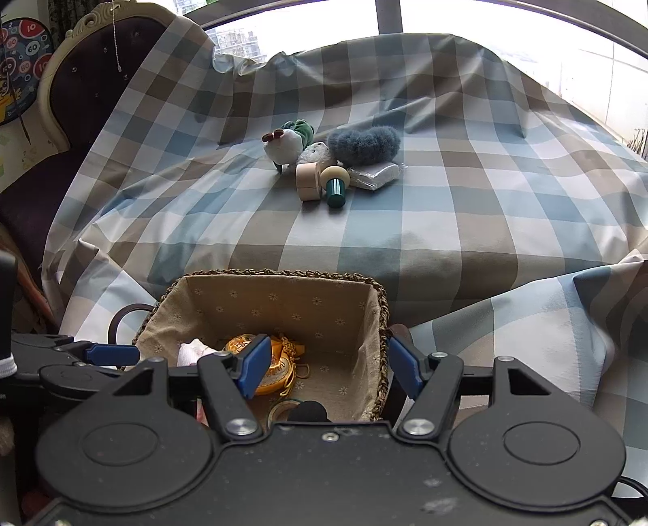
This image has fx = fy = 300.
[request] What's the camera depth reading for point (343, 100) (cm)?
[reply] 58.8 cm.
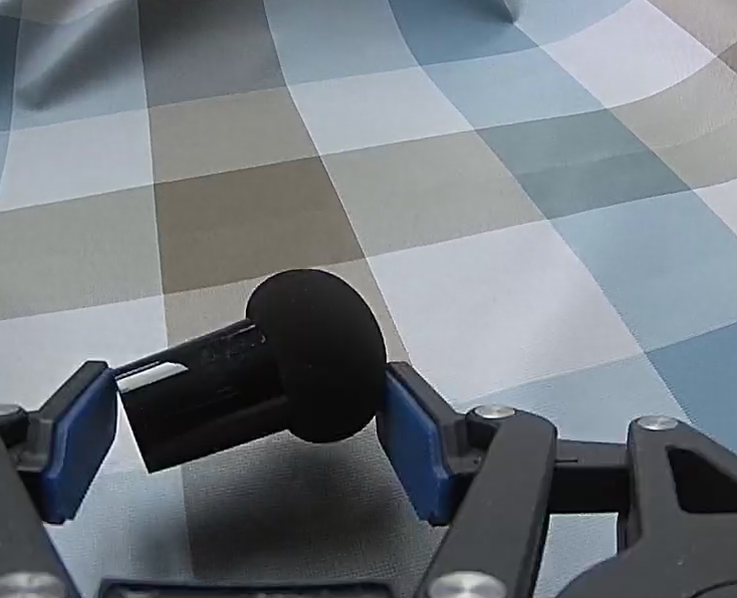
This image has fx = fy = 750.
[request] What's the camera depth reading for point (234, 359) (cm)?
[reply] 13.9 cm.
